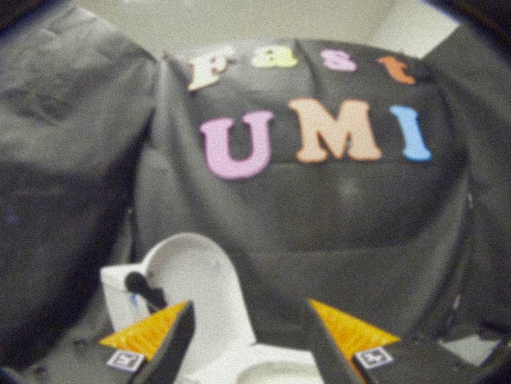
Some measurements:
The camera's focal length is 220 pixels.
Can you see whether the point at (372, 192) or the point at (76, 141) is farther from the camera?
point at (372, 192)
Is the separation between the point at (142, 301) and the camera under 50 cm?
yes
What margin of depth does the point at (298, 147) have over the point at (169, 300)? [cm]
41.3
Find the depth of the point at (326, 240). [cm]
73.4
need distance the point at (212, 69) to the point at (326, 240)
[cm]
105.6
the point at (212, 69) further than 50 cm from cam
yes
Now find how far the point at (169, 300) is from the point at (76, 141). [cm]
64.5
